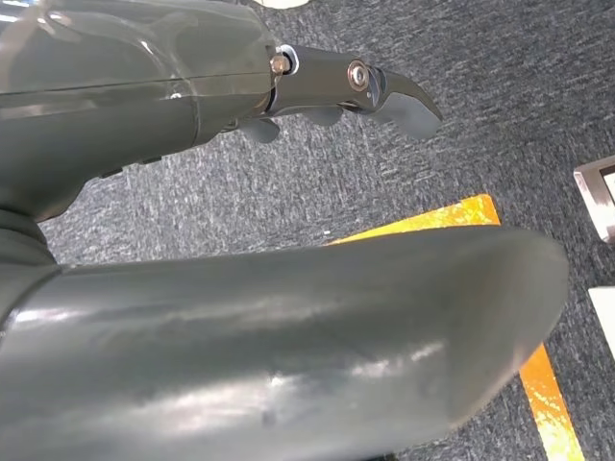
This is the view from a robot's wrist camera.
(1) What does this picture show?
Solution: A close view of dark grey robotic gripper fingers over a grey carpeted floor marked with orange-yellow tape, with a few pale objects partly visible at the edges.
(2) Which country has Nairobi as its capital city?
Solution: Nairobi is the capital of Kenya.
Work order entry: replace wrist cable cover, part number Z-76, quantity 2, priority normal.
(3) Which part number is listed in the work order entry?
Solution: Z-76
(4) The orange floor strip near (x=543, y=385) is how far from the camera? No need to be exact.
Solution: The camera is 543 mm from the orange floor strip near (x=543, y=385).
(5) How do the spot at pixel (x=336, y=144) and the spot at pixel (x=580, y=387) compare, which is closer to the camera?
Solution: The spot at pixel (x=580, y=387).
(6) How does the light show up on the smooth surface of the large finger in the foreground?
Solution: It shows up as pale, glossy highlights.
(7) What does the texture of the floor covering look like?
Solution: It has a flecked, streaky texture in lighter and darker shades.
